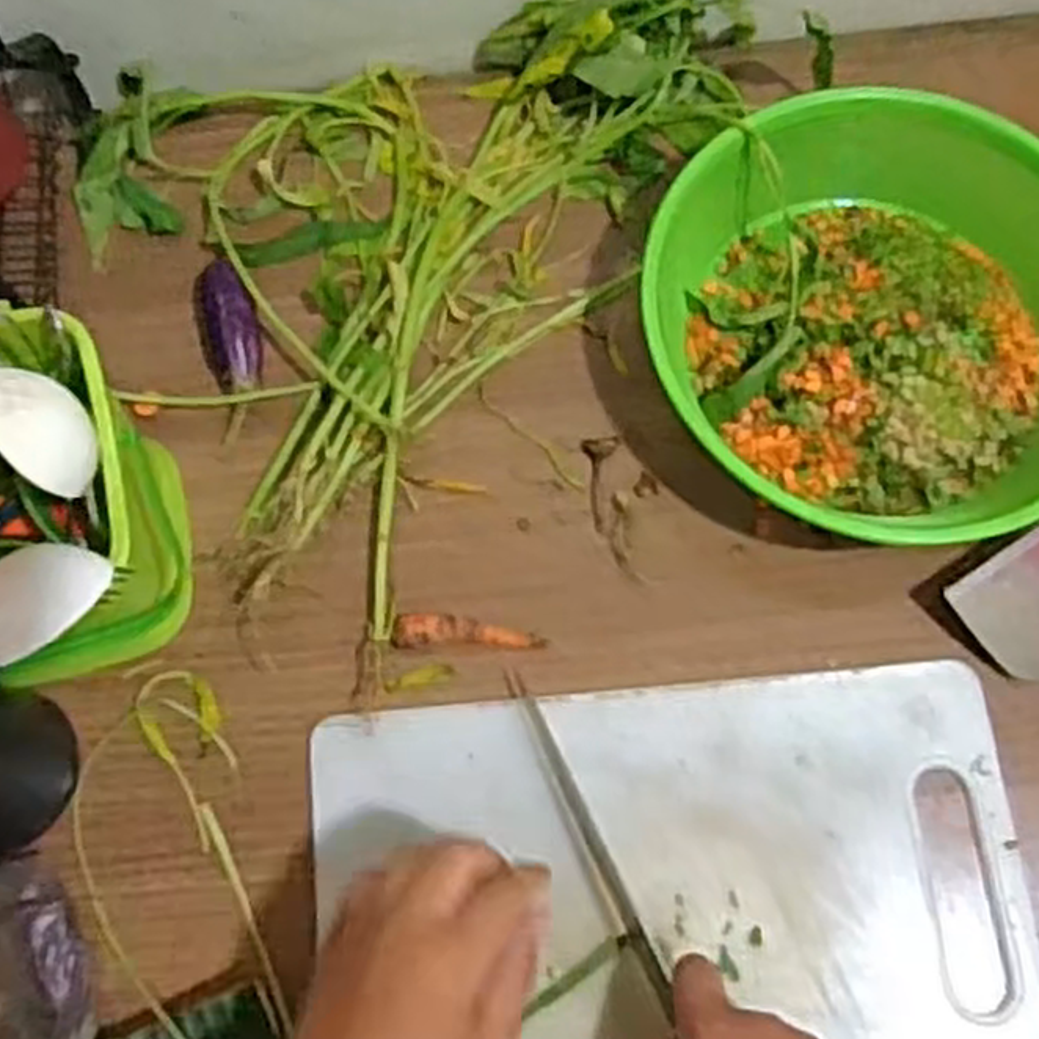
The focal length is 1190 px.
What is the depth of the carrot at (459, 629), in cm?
66.3
